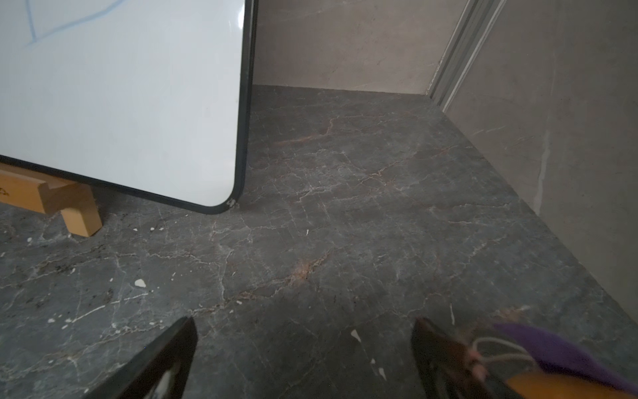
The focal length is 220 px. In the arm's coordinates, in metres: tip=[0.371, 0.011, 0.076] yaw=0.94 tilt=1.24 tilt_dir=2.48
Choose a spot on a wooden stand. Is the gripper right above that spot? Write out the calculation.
Wooden stand: at (63, 197)
Going straight down, the gripper lands at: (299, 363)
Gap right in the picture: about -0.168 m
Gap up in the picture: about 0.077 m
Picture right, in the arm's axes = (cos(yaw), sin(yaw)) = (cos(0.94), sin(0.94)) = (0.590, 0.808)
Picture up, in the arm's axes = (-sin(yaw), cos(yaw)) = (-0.808, 0.590)
Move = gap right * picture right + gap up * picture up = -0.168 * (0.590, 0.808) + 0.077 * (-0.808, 0.590) = (-0.161, -0.090) m
New position = tip + move = (0.371, 0.011) + (-0.161, -0.090) = (0.210, -0.079) m
Distance to move = sqrt((-0.161)^2 + (-0.090)^2) = 0.184 m
Lined up (within 0.02 m)? 0.184 >= 0.02, so no
